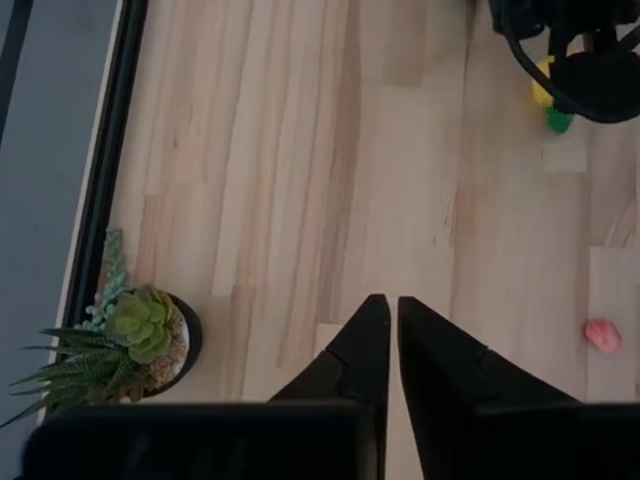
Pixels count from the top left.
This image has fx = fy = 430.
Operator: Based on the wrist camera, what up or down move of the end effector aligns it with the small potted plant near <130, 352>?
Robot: In the wrist camera image, the vertical offset of the small potted plant near <130, 352> from the gripper's pointing line is 16.8 centimetres down.
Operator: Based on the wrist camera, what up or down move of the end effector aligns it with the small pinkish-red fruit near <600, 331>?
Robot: In the wrist camera image, the vertical offset of the small pinkish-red fruit near <600, 331> from the gripper's pointing line is 16.6 centimetres down.
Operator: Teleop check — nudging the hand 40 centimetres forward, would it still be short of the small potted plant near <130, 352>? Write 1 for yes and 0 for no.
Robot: 0
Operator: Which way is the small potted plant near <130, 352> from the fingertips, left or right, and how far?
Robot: The lateral offset of the small potted plant near <130, 352> from the gripper fingertips is 21.2 centimetres to the left.
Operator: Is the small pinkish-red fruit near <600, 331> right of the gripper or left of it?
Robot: To reach the small pinkish-red fruit near <600, 331>, the hand has to go right.
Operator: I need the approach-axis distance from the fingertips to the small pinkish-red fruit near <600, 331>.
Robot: In the gripper's forward direction, the gap from the tips to the small pinkish-red fruit near <600, 331> measures 26.6 centimetres.
